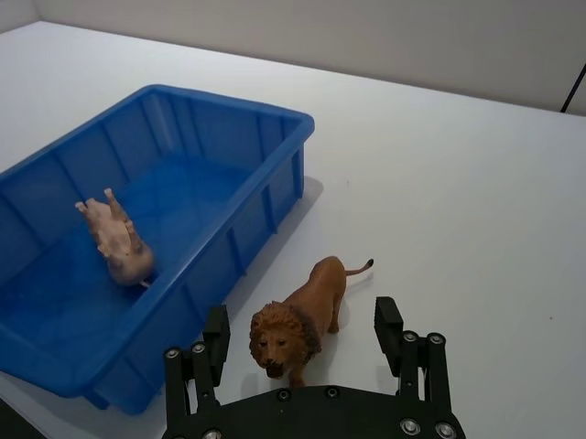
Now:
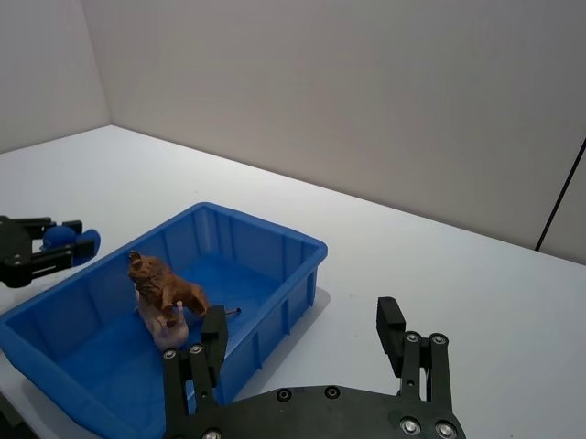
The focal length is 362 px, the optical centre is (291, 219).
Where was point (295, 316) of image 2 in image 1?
[282, 212]
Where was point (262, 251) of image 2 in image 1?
[234, 139]
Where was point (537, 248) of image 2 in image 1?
[563, 109]
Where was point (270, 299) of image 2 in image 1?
[245, 186]
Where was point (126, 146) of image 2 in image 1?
[61, 44]
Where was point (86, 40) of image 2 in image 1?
out of view
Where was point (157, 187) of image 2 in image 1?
[104, 85]
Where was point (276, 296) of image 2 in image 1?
[253, 182]
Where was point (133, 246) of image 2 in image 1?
[62, 143]
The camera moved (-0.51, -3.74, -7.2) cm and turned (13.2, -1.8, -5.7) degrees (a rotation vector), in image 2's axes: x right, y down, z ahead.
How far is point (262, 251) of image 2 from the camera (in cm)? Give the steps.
In image 1: (234, 139)
Lens distortion: small
Without the rotation = (234, 139) rotated by (-13.2, 1.8, 5.7) degrees = (251, 219)
Parallax in y = 219 - 251 = -32 px
Pixels from centre = 219 - 219 = 0 px
Depth = (focal length * move down - pixels from centre * move ahead) / parallax = (362 * (-3.74) - 0 * (-7.2)) / (-32) = (-1353.88 - 0) / (-32) = -1353.88 / (-32) = 42.3 cm
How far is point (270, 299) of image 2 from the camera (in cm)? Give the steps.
In image 1: (245, 186)
Lens distortion: small
Without the rotation = (245, 186) rotated by (-13.2, 1.8, 5.7) degrees = (256, 266)
Parallax in y = 266 - 299 = -33 px
Pixels from centre = 266 - 219 = 47 px
Depth = (focal length * move down - pixels from centre * move ahead) / parallax = (362 * (-3.74) - 47 * (-7.2)) / (-33) = (-1353.88 - (-338.4)) / (-33) = -1015.48 / (-33) = 30.8 cm
